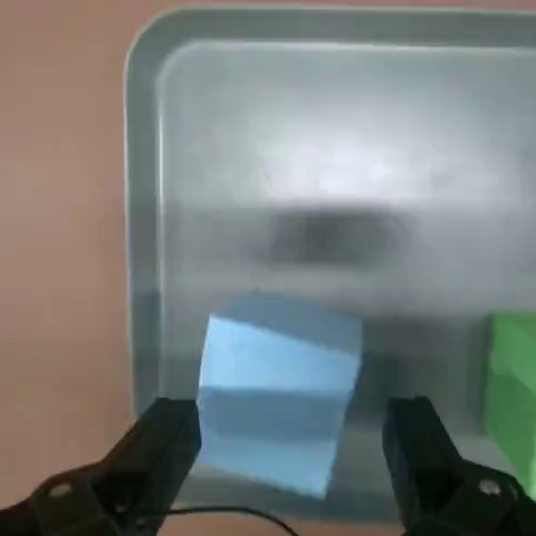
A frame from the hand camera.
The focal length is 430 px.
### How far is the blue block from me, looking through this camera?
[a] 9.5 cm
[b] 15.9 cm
b

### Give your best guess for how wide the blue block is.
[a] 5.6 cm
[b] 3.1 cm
a

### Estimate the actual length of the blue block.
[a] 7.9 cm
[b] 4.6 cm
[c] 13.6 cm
a

